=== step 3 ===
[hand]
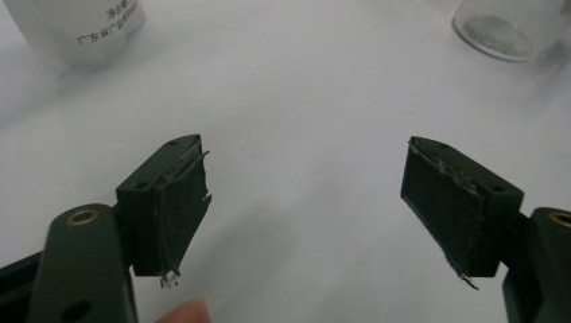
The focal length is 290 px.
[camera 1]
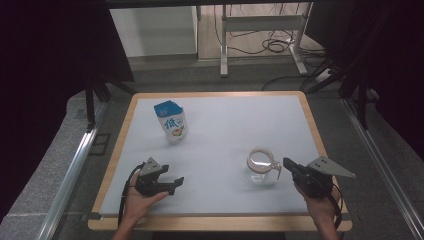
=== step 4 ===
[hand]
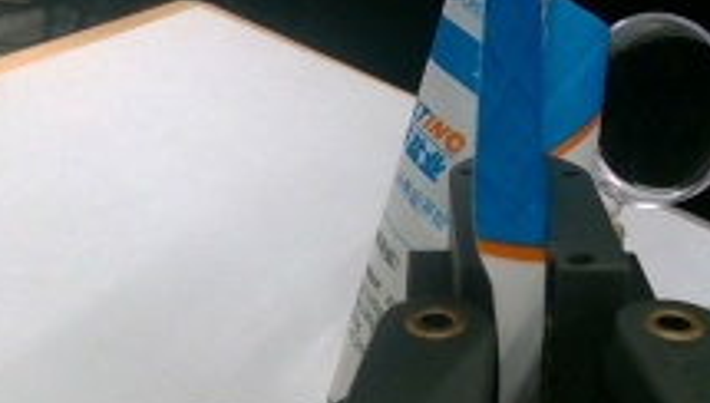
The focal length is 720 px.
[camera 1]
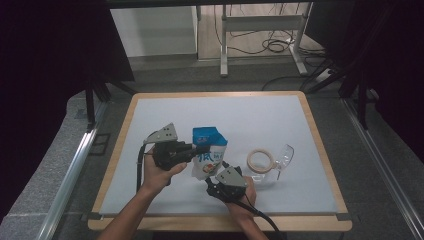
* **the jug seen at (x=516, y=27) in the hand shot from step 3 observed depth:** 230mm.
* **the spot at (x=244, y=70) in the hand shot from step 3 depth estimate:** 193mm.
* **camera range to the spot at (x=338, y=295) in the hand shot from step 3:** 123mm.
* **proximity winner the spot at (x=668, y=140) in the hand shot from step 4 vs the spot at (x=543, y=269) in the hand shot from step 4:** The spot at (x=543, y=269) in the hand shot from step 4.
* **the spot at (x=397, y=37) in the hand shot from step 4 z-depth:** 1540mm.
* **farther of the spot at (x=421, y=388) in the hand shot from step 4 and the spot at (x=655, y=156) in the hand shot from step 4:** The spot at (x=655, y=156) in the hand shot from step 4.
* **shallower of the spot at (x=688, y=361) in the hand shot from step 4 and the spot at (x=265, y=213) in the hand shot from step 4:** The spot at (x=688, y=361) in the hand shot from step 4.
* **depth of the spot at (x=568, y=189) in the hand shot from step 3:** 174mm.
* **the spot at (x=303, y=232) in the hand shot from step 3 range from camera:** 137mm.
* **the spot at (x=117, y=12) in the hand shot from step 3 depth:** 169mm.
